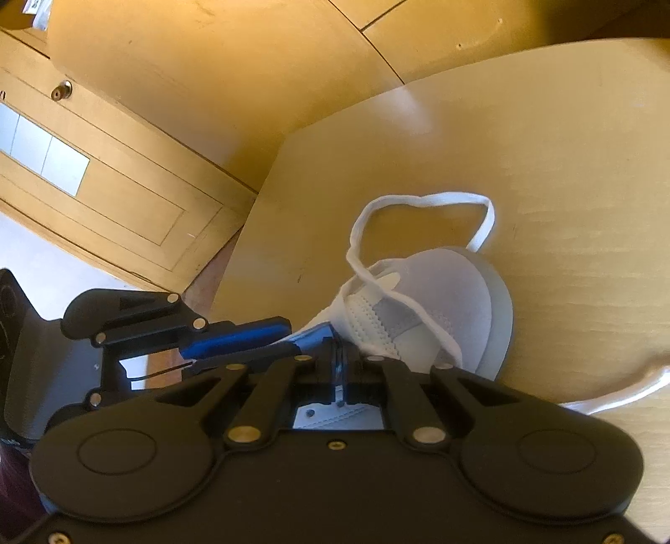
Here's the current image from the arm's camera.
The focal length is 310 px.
What depth would a depth sensor at the camera report for pixel (x=413, y=218)? I need it in inches. Answer in a sentence.
I'd say 11.6in.
I'd like the distance from the camera to pixel (x=235, y=276). I need it in inches. Answer in a sentence.
I'd estimate 20.3in.
Need the closer of pixel (x=338, y=224) and pixel (x=563, y=372) to the camera. Answer in a sentence.
Pretty sure it's pixel (x=563, y=372).
Would you say pixel (x=420, y=422) lies more than 3in from where the camera is? (Y/N)
N
Find the depth of pixel (x=326, y=165). I need it in inches. Tell me briefly.
Depth: 17.7in.
